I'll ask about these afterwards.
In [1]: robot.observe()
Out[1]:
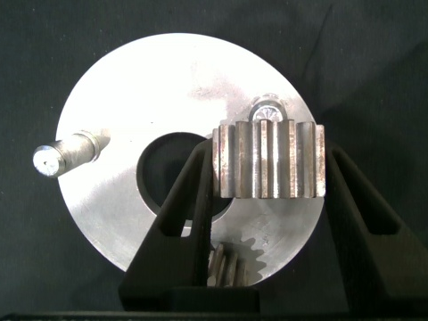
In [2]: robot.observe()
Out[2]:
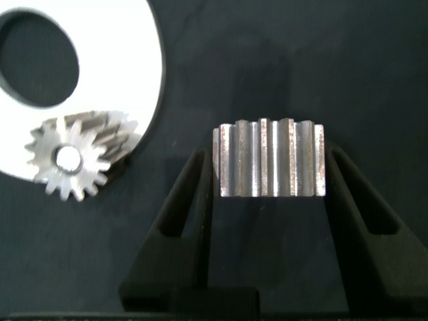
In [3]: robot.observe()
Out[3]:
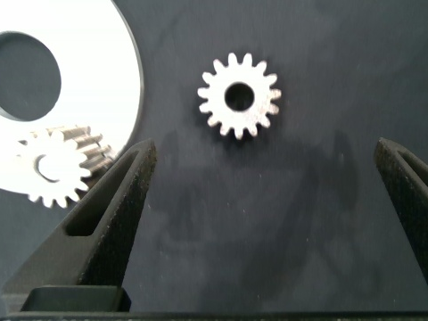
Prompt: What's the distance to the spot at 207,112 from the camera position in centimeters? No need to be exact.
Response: about 17cm

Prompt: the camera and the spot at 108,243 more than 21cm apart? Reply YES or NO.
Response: NO

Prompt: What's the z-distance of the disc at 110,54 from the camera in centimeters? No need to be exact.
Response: about 17cm

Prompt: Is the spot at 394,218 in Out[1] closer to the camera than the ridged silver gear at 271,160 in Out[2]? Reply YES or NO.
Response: YES

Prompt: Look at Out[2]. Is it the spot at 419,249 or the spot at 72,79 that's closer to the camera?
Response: the spot at 419,249

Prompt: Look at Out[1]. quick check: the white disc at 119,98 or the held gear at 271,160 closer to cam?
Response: the held gear

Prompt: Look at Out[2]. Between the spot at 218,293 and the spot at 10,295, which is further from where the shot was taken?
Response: the spot at 10,295

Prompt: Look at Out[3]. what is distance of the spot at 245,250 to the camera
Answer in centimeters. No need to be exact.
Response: about 19cm

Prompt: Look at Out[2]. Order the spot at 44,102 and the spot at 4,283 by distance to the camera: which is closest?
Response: the spot at 44,102

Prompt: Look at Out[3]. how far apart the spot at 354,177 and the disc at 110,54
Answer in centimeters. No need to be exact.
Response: about 16cm

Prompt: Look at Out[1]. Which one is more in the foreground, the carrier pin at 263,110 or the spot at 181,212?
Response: the spot at 181,212

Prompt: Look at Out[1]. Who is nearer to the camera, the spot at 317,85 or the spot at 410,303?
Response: the spot at 410,303

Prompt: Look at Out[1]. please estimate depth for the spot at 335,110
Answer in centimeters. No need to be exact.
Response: about 13cm

